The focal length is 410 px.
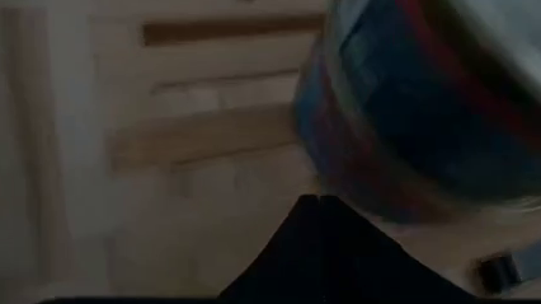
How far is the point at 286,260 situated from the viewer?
0.228ft

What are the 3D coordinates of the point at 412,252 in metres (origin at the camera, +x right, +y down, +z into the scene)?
(0.047, 0.033, 0.137)

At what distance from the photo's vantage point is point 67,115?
28.8cm

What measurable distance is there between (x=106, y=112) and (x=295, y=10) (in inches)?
3.03

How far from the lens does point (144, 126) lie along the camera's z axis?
0.13 m

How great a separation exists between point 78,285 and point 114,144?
175mm

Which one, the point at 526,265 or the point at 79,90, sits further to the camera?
the point at 79,90

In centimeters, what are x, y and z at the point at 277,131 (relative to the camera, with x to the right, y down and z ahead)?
(0.2, -0.7, 13.8)

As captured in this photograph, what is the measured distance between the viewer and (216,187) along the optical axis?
5.00 inches

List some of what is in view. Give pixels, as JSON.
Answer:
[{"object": "gold-topped tin", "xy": [469, 76]}]

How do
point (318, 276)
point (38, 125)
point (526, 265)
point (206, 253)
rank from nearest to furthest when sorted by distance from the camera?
point (318, 276)
point (206, 253)
point (526, 265)
point (38, 125)

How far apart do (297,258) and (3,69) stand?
11.73 inches

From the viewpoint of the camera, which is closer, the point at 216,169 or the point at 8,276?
the point at 216,169

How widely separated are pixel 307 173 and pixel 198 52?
0.06 meters

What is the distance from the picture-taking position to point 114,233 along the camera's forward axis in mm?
116

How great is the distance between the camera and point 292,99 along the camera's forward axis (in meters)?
0.14

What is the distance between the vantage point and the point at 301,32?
0.15 meters

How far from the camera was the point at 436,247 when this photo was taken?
13.9 cm
